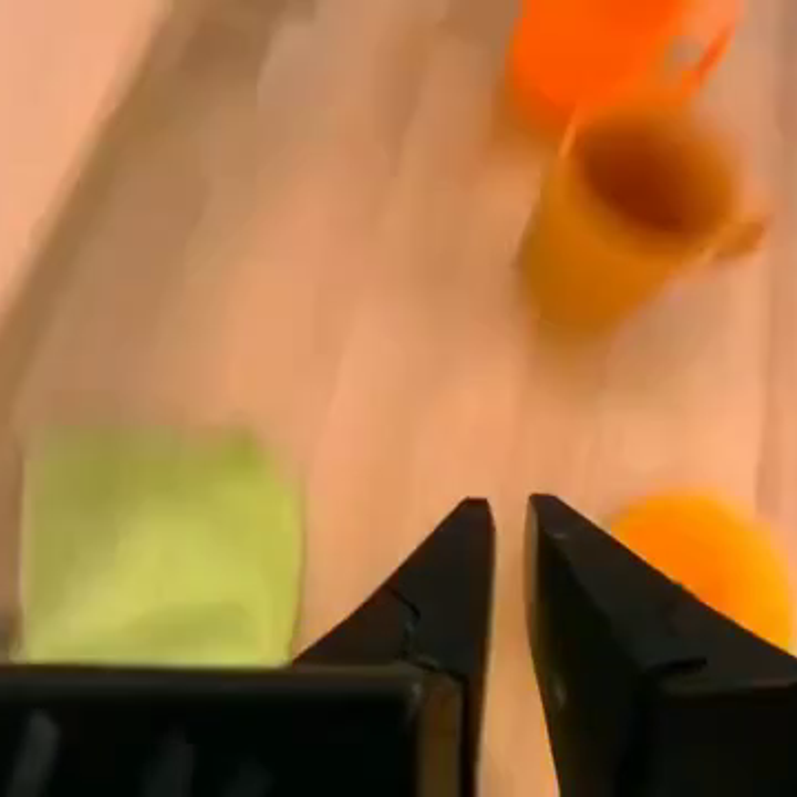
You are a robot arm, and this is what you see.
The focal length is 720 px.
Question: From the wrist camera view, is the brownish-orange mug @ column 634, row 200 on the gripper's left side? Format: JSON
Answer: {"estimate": false}

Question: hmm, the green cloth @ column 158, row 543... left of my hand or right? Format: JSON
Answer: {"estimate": "left"}

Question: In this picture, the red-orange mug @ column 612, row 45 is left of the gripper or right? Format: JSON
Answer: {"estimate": "right"}

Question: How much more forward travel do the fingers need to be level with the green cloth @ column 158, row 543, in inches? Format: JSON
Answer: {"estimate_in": 6.0}

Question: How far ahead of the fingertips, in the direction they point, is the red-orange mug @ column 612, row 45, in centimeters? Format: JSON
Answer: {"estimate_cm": 33.7}

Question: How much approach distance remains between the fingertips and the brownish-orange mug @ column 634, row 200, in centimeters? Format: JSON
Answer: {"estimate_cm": 30.7}

